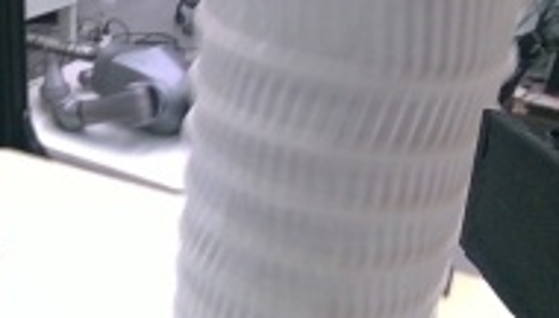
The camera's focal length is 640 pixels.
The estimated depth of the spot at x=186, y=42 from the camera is 118.7 in.
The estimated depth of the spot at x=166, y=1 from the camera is 142.3 in.
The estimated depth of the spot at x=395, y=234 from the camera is 6.0 in.
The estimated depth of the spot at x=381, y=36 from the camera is 5.0 in.
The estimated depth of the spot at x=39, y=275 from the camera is 18.3 in.
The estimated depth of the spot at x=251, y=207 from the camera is 6.0 in.
